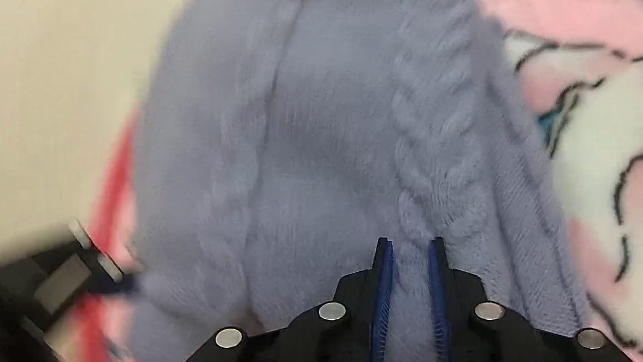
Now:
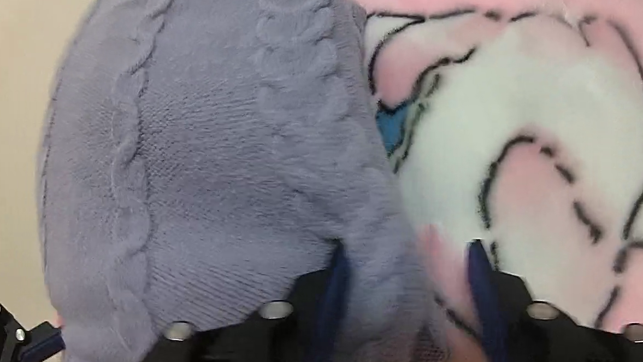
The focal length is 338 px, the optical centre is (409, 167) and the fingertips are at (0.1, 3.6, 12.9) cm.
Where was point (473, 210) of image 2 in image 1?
[608, 208]
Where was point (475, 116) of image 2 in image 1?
[608, 133]
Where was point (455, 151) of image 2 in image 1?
[593, 158]
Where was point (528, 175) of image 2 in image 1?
out of view
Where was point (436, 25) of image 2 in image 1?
[570, 53]
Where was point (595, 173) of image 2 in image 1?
out of view
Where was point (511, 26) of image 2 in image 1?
[633, 65]
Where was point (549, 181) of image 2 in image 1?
out of view
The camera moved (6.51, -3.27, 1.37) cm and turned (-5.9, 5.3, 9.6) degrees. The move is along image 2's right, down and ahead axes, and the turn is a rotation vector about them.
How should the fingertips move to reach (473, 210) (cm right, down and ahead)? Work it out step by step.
Same point in image 1: (608, 208)
Lens distortion: too large to triangulate
Depth by eye: about 15.8 cm
Right of the camera = (x - centre x) * depth / focal length = (473 - 409) * 15.8 / 338 = 3.0 cm
Down from the camera = (y - centre y) * depth / focal length = (210 - 167) * 15.8 / 338 = 2.0 cm
Offset = (right, down, depth) - fingertips = (3.0, 2.0, 15.8) - (0.1, 3.6, 12.9) = (2.9, -1.6, 2.9) cm
Between the fingers? no
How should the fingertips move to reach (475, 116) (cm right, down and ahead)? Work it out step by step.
Same point in image 1: (608, 133)
Lens distortion: too large to triangulate
Depth by eye: about 17.5 cm
Right of the camera = (x - centre x) * depth / focal length = (475 - 409) * 17.5 / 338 = 3.4 cm
Down from the camera = (y - centre y) * depth / focal length = (116 - 167) * 17.5 / 338 = -2.6 cm
Offset = (right, down, depth) - fingertips = (3.4, -2.6, 17.5) - (0.1, 3.6, 12.9) = (3.3, -6.2, 4.6) cm
Between the fingers? no
